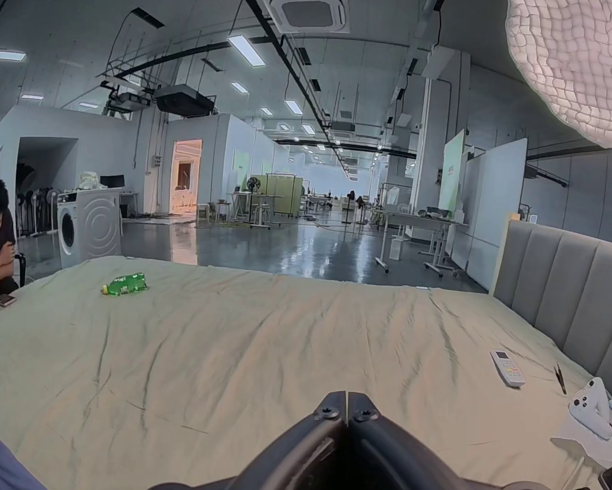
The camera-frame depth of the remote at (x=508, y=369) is sixteen inches.
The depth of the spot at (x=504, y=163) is ninety-one inches.
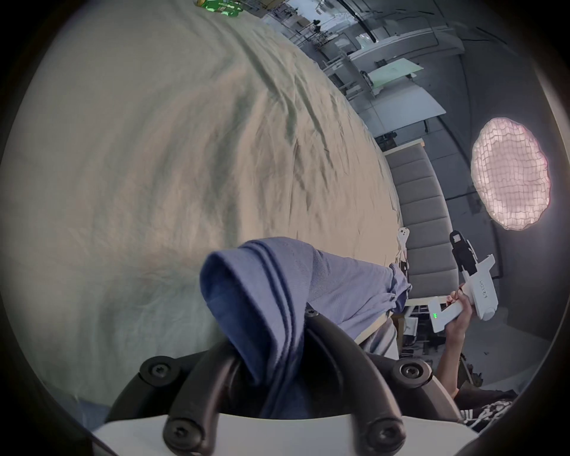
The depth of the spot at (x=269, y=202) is seven inches.
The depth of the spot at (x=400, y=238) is thirty-two inches.
